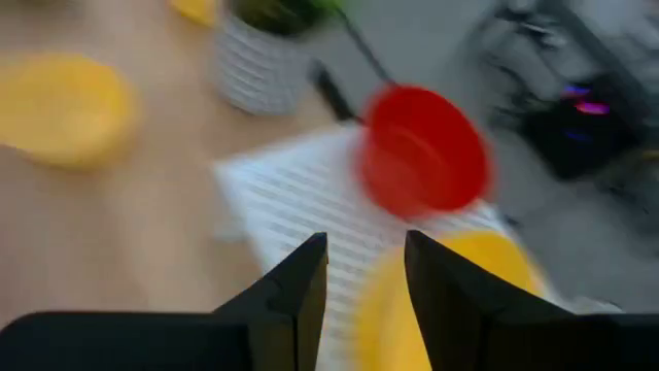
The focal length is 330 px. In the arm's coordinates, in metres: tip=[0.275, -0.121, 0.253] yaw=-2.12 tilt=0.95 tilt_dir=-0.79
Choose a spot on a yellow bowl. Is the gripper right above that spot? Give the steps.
Yellow bowl: at (67, 99)
Going straight down, the gripper lands at: (255, 339)
Error right in the image ~ -0.229 m
Error up in the image ~ 0.219 m
Image right, in the arm's axes = (cos(yaw), sin(yaw)) = (cos(-2.12), sin(-2.12)) = (-0.522, -0.853)
Image up, in the arm's axes = (-sin(yaw), cos(yaw)) = (0.853, -0.522)
Move = error right * image right + error up * image up = -0.229 * (-0.522, -0.853) + 0.219 * (0.853, -0.522) = (0.306, 0.081) m
Goal = tip + move = (0.275, -0.121) + (0.306, 0.081) = (0.581, -0.040) m
Length of the move = sqrt(0.306**2 + 0.081**2) = 0.317 m
Lined up (within 0.02 m)? 0.317 >= 0.02, so no
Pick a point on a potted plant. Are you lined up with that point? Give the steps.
Potted plant: at (264, 61)
Going straight down, the gripper lands at: (255, 339)
Error right in the image ~ -0.037 m, after correcting for the viewing angle (in raw pixels, the point is right of the landing spot)
Error up in the image ~ 0.262 m
Image right, in the arm's axes = (cos(yaw), sin(yaw)) = (cos(-2.12), sin(-2.12)) = (-0.522, -0.853)
Image up, in the arm's axes = (-sin(yaw), cos(yaw)) = (0.853, -0.522)
Move = error right * image right + error up * image up = -0.037 * (-0.522, -0.853) + 0.262 * (0.853, -0.522) = (0.243, -0.105) m
Goal = tip + move = (0.275, -0.121) + (0.243, -0.105) = (0.518, -0.226) m
Length of the move = sqrt(0.243**2 + (-0.105)**2) = 0.265 m
Lined up (within 0.02 m)? 0.265 >= 0.02, so no
